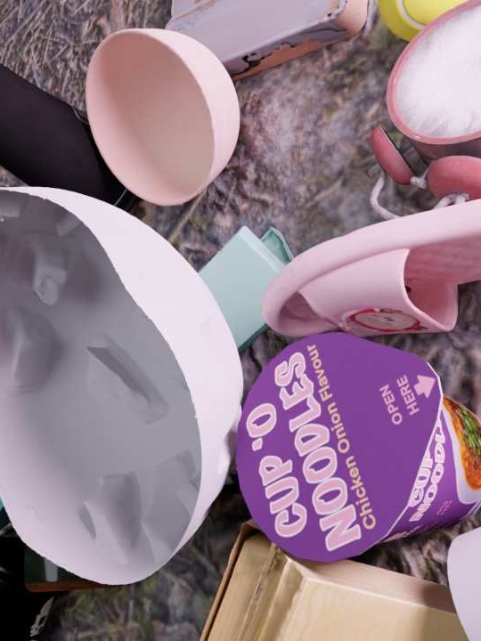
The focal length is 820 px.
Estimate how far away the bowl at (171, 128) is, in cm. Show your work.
Endpoints: (162, 29), (162, 206)
Physical size: about 15.3 cm
Size in pixels = 206 - 29 = 177 px
Distance from the camera = focal length * physical size / size in pixels = 820 * 15.3 / 177 = 70.9 cm
